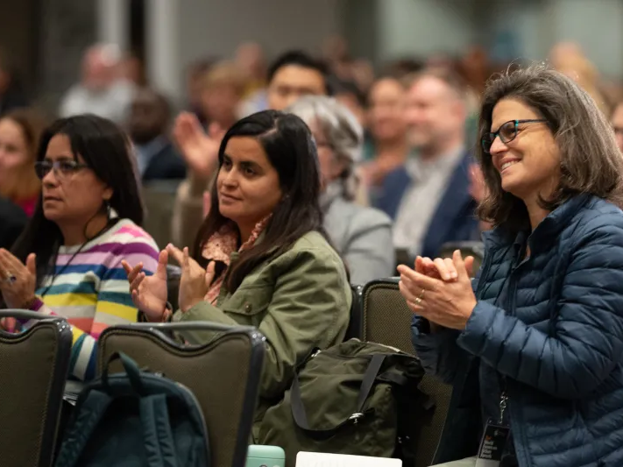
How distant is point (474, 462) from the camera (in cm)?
563

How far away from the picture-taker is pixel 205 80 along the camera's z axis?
1734cm

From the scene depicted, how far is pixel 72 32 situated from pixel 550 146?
20.6 meters

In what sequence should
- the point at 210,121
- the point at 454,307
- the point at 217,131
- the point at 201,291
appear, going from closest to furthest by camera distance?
the point at 454,307, the point at 201,291, the point at 217,131, the point at 210,121

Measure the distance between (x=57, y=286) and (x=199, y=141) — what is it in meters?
3.87

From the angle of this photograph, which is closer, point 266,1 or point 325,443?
point 325,443

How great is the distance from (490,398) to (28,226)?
8.16 ft

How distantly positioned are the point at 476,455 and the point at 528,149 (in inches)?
35.5

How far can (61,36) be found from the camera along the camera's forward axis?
2581 centimetres

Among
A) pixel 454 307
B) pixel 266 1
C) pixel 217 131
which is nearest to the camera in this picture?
pixel 454 307

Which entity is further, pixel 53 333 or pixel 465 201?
pixel 465 201

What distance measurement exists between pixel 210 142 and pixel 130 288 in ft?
15.1

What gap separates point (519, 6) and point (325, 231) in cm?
2076

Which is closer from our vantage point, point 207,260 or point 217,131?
point 207,260

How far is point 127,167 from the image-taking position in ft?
24.3

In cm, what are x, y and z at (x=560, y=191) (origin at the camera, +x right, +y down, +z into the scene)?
(58, -10, 539)

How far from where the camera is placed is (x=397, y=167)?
13.4m

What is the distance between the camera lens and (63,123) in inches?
292

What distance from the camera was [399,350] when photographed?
21.0 ft

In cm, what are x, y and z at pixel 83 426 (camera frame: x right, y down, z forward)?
(-53, 45, 535)

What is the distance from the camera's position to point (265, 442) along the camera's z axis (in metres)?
5.95

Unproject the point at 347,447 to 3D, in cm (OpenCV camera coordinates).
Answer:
(9, 54, 577)

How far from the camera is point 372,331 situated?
256 inches
